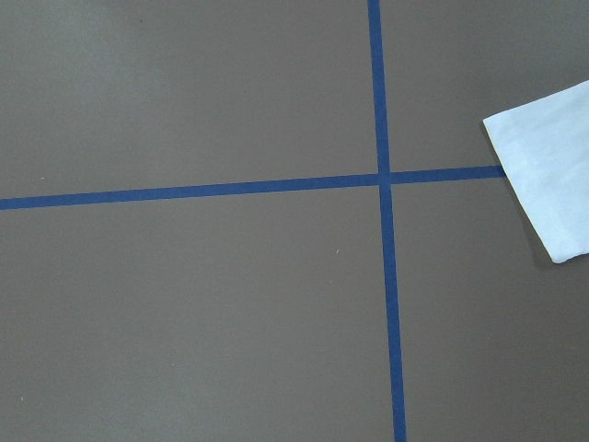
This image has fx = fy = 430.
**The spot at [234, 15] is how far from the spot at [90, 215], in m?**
0.221

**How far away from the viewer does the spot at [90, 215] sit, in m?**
0.389

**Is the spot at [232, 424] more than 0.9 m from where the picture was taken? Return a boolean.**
False

